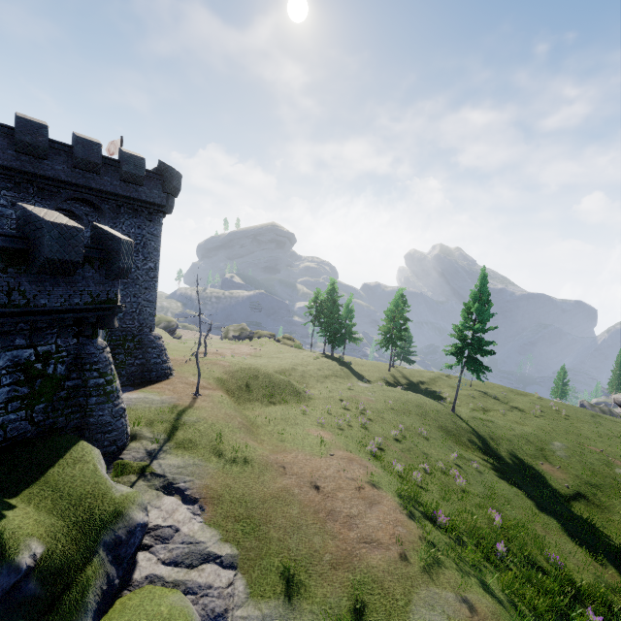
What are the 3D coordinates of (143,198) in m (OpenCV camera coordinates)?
(-11.74, -7.86, 21.78)

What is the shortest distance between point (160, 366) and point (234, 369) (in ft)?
21.4

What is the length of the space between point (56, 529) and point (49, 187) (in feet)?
61.2

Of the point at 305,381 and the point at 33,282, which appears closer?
the point at 33,282

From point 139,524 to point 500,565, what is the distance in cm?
1427

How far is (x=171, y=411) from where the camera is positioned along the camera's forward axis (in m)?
18.1

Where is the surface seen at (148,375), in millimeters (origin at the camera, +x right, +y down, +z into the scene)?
(-11861, 4809, 22797)

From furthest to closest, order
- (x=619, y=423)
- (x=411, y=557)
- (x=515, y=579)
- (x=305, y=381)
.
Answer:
(x=619, y=423) > (x=305, y=381) > (x=515, y=579) > (x=411, y=557)

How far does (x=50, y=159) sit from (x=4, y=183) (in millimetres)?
2719

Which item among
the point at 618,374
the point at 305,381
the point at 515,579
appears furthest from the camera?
the point at 618,374

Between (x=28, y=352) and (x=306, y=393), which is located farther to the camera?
(x=306, y=393)

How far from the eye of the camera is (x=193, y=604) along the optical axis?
923cm

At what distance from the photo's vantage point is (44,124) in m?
17.4

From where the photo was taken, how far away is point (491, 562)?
42.0ft

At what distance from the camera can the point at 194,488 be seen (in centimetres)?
1296

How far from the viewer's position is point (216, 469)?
14258 millimetres

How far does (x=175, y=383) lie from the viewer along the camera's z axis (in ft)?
73.8

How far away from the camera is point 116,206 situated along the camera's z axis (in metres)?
21.0

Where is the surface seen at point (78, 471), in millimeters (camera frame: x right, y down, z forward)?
(-8209, 5673, 10969)

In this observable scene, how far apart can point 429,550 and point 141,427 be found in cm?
1421

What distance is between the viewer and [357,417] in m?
25.1

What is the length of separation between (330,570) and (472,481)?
14394 mm

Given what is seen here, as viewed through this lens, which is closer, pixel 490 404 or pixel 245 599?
pixel 245 599
